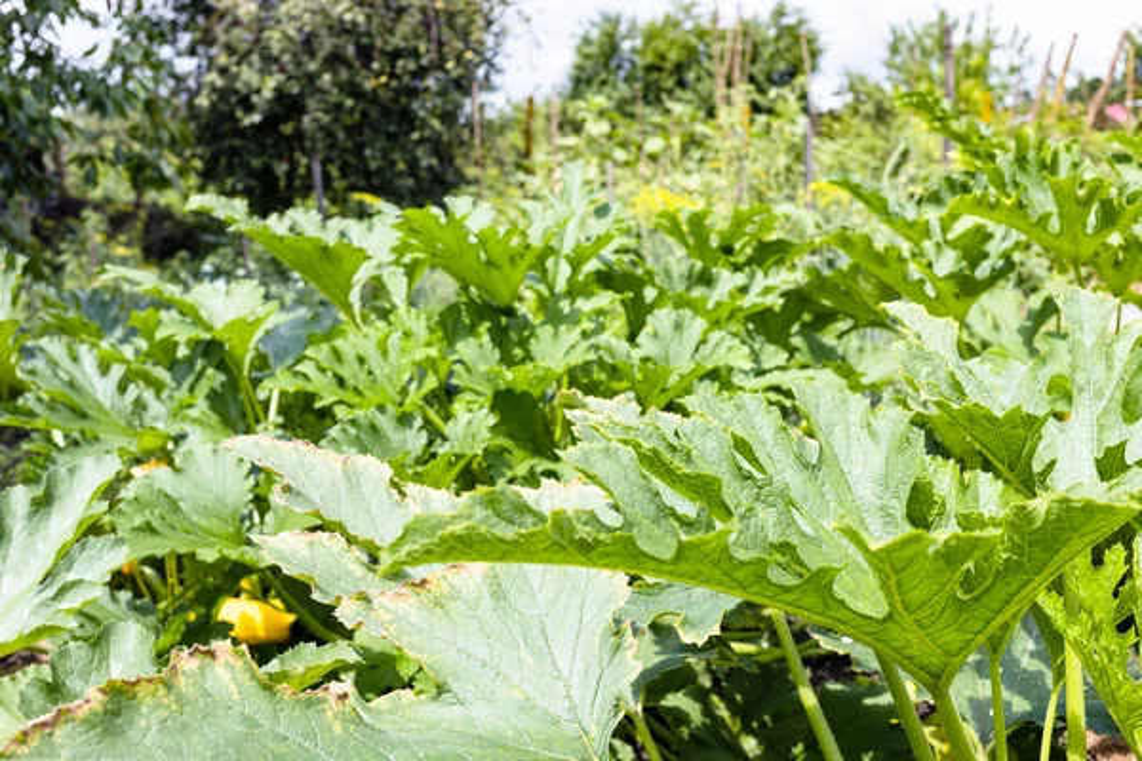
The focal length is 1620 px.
Tell me the distance from the viewpoint to the thick green stem seen at (301, 611). Reply in plain English.
The distance from the camera to the thick green stem seen at (301, 611) comes out to 154 centimeters.
